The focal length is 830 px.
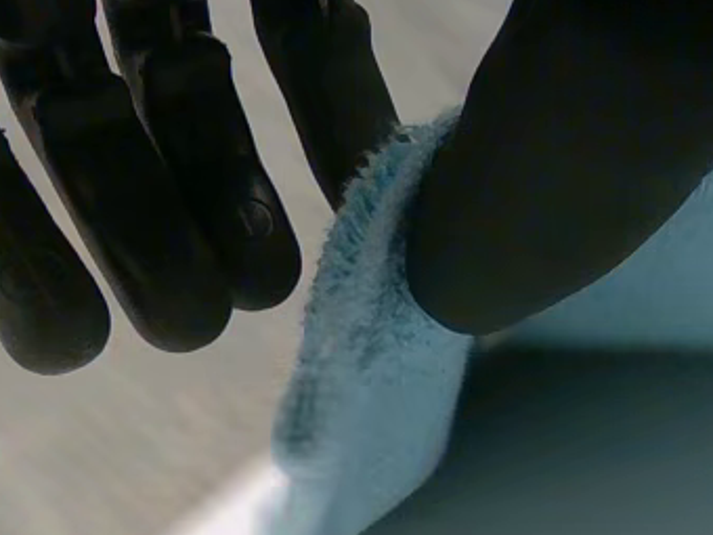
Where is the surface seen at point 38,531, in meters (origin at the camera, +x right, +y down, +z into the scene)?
(-0.232, 0.193, 0.567)

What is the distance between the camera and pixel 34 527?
566mm

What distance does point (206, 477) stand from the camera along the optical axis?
0.607m

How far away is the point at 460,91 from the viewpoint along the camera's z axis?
26.27 inches

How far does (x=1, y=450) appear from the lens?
1.830 feet

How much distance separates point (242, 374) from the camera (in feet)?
2.013

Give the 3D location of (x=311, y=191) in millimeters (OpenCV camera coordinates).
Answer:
(-35, -56, 632)

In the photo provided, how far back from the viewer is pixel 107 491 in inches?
22.94

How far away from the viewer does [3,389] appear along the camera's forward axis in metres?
0.558

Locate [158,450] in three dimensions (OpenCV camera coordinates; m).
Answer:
(-0.148, 0.136, 0.594)

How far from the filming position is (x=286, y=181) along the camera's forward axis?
624mm

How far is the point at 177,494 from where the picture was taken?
1.968 ft

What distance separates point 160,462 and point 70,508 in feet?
0.243
